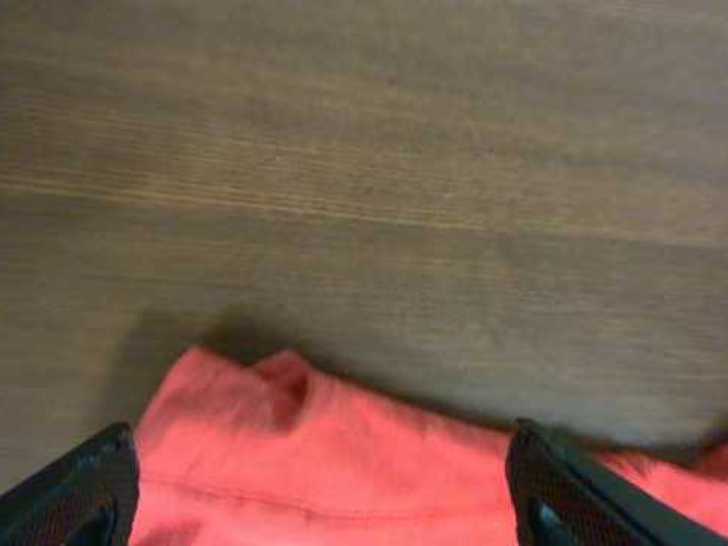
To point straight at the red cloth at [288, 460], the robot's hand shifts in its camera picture down.
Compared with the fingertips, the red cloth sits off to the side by 13 millimeters to the left.
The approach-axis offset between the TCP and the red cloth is 65 millimeters.
